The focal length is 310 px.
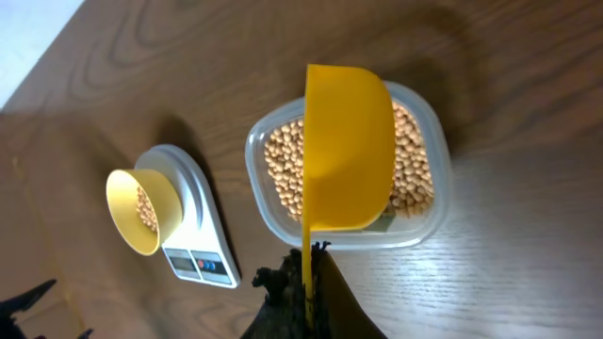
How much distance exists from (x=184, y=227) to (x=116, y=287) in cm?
46.3

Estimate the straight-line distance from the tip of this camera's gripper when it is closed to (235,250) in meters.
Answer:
0.36

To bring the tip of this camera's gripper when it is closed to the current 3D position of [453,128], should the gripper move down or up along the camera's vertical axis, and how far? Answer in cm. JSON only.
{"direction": "up", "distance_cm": 6.6}

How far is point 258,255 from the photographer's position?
0.41 m

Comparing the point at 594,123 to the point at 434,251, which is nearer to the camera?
the point at 594,123

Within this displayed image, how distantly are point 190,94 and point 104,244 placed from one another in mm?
512

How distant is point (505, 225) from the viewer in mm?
238

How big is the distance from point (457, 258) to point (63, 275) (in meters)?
1.14

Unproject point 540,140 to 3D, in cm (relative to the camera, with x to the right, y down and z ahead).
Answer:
(17.0, -1.9, 21.3)

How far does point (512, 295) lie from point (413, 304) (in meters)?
0.09

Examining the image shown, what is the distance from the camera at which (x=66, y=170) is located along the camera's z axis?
0.72 metres

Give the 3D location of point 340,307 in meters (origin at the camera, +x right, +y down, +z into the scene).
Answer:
(0.009, 0.029, 0.064)

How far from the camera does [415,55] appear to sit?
24.4 centimetres

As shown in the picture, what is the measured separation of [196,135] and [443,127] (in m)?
0.31

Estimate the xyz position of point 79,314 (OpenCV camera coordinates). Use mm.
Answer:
(-703, 473, 972)

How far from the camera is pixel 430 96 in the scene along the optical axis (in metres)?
0.24

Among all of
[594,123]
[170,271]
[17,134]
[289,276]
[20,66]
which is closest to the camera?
[289,276]

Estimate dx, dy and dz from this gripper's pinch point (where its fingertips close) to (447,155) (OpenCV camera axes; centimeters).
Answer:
(9.2, -4.2, 9.3)

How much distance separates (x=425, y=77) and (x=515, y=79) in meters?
0.06

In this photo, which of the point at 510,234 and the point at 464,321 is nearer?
the point at 510,234

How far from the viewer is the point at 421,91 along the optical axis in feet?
0.81

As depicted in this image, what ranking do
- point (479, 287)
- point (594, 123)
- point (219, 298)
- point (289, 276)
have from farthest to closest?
point (219, 298) → point (479, 287) → point (594, 123) → point (289, 276)

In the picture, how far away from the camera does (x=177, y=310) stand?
584mm

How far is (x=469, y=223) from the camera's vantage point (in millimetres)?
253

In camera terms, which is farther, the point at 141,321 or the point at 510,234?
the point at 141,321

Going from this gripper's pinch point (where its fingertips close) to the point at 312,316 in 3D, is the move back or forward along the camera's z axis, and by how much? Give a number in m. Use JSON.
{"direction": "back", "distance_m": 0.030}

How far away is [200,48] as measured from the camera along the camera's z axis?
0.37 metres
